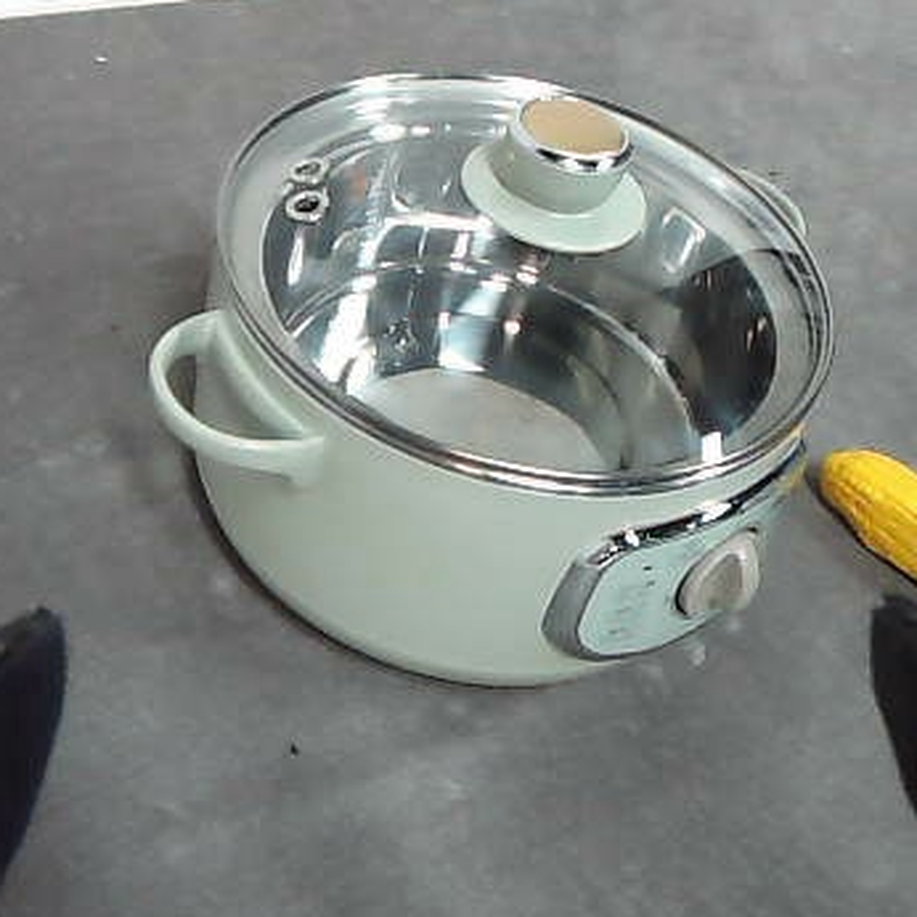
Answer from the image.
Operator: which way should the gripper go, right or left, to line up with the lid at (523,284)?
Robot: right
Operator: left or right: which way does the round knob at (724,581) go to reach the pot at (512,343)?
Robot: left
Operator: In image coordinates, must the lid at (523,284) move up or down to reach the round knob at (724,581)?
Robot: down
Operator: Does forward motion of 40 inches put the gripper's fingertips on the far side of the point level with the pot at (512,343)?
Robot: Yes
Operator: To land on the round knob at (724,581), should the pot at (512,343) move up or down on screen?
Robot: down
